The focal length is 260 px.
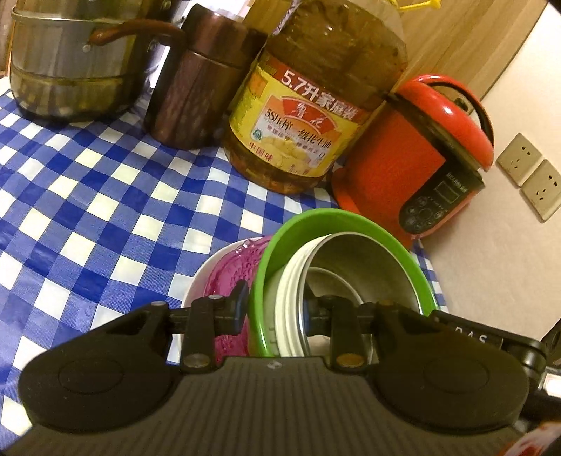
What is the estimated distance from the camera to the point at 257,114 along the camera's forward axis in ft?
0.972

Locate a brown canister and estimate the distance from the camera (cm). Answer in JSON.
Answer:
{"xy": [200, 84], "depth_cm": 29.0}

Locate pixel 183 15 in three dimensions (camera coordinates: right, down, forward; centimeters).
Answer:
(-11.7, -27.0, 24.7)

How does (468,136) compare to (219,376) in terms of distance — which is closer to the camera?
(219,376)

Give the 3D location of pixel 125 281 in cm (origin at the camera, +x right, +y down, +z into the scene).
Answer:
(-12.8, 5.2, 19.6)

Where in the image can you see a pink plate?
(242, 267)

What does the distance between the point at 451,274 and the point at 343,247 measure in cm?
40.5

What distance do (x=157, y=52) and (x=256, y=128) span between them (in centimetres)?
18.9

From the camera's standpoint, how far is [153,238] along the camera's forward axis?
0.240 m

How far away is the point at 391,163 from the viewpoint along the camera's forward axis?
335 mm

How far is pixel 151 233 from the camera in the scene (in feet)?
0.794

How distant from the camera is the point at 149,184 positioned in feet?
0.916

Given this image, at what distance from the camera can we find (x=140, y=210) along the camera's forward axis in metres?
0.250

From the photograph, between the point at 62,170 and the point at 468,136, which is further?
the point at 468,136

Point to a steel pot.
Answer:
(70, 63)

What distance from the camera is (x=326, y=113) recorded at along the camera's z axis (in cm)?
27.2

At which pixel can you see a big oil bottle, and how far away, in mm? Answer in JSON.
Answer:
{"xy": [316, 105], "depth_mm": 266}

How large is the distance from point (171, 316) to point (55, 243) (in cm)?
17.8

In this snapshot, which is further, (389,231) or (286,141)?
(389,231)

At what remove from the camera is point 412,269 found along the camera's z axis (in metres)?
0.173

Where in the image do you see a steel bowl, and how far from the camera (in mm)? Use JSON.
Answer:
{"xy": [365, 267], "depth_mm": 185}

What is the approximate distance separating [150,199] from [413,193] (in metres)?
0.335

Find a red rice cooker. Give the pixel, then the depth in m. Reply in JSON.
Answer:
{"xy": [421, 147], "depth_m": 0.296}
